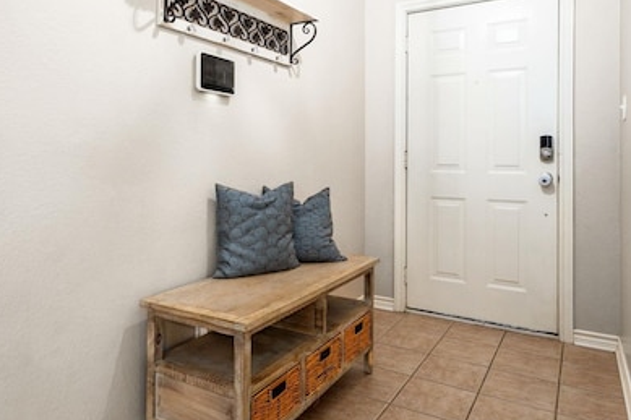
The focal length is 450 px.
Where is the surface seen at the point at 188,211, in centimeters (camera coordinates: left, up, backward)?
(52, 0, -182)

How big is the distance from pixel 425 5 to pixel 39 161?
267 centimetres

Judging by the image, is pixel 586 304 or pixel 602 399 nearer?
pixel 602 399

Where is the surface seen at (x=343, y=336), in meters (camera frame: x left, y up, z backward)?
(-0.11, -0.55, -2.05)

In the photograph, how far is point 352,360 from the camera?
213 cm

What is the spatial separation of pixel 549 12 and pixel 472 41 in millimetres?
446

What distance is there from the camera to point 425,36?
309 centimetres

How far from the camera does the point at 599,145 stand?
2.69 m

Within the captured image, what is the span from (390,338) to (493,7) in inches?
85.6

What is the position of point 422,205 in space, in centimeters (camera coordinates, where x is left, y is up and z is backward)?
(-73, 4, -321)

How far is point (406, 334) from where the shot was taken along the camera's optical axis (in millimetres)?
2899

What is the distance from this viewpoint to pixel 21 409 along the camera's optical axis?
129cm

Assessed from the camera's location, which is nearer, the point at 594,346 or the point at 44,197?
the point at 44,197

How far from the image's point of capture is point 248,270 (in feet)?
6.23

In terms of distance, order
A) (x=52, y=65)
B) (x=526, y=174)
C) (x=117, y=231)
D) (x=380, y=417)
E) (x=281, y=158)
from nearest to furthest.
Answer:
(x=52, y=65), (x=117, y=231), (x=380, y=417), (x=281, y=158), (x=526, y=174)

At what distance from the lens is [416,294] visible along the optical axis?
10.7ft

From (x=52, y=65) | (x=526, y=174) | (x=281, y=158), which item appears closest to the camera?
(x=52, y=65)

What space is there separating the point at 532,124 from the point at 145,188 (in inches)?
92.1

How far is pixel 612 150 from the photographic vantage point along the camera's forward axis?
2.67m

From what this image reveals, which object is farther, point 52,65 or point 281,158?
point 281,158

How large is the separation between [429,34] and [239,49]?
1.61 metres

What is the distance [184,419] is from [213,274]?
578 mm

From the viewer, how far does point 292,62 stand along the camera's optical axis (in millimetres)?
2444
